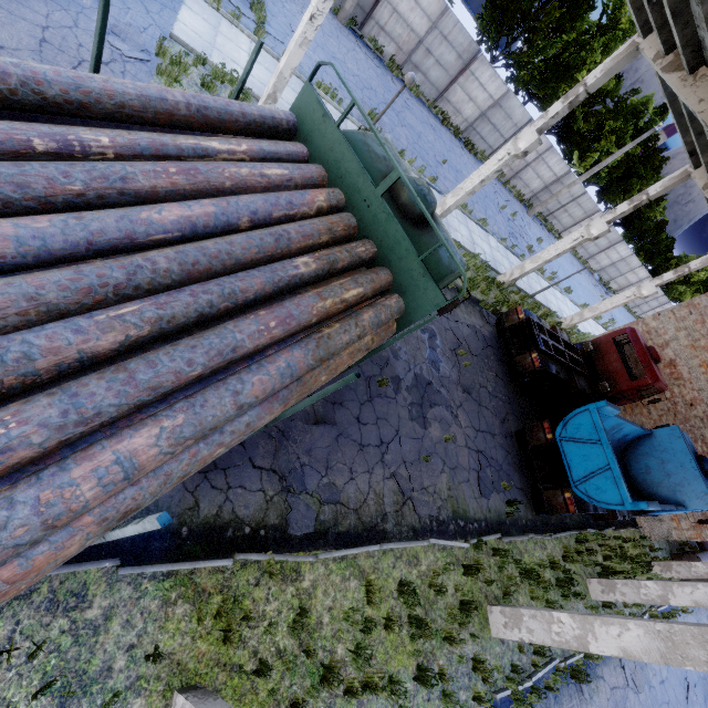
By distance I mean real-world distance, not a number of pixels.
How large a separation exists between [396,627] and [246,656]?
9.93ft

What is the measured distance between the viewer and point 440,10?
18547 millimetres

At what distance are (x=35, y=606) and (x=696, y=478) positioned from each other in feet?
57.9

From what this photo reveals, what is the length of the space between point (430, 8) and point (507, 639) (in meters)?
26.8

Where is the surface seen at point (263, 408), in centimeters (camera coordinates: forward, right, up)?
(305, -78, -47)

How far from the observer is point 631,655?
20.8 feet

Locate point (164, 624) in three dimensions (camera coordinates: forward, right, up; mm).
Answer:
(4617, -2475, -3528)

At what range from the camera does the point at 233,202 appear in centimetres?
329

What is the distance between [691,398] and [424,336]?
49.4 feet

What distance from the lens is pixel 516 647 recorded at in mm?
8562

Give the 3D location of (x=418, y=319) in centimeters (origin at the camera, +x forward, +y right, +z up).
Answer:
(479, 87, 47)

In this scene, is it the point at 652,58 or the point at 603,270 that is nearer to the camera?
the point at 652,58

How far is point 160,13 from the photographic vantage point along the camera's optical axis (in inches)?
368

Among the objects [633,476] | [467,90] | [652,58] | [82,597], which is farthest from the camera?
[467,90]

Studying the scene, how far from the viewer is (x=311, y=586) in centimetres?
602

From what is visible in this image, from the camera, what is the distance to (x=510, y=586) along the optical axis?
8984 mm

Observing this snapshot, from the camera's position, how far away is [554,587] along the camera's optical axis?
34.7ft

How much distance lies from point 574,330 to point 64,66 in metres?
26.9

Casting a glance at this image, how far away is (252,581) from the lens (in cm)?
548

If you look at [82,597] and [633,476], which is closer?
[82,597]

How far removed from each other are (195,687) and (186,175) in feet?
19.5

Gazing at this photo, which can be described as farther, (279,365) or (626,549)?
(626,549)

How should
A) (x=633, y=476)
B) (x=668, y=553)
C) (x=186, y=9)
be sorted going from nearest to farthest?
(x=186, y=9), (x=633, y=476), (x=668, y=553)
